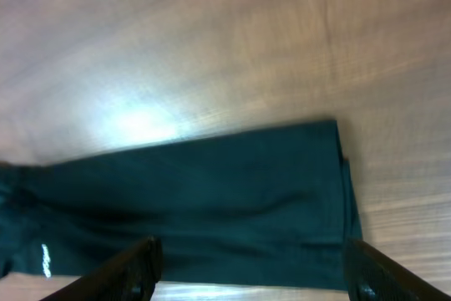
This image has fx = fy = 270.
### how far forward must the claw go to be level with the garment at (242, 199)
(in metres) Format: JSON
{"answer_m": 0.179}

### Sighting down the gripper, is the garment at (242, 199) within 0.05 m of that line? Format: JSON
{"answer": false}

